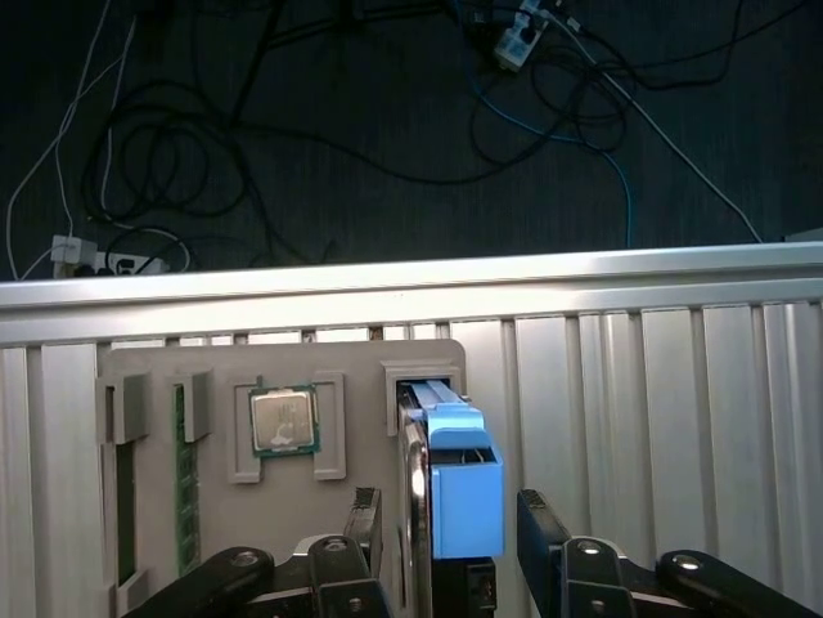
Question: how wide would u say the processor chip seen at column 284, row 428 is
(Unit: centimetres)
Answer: 3.4 centimetres

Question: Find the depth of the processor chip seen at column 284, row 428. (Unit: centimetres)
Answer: 28.1 centimetres

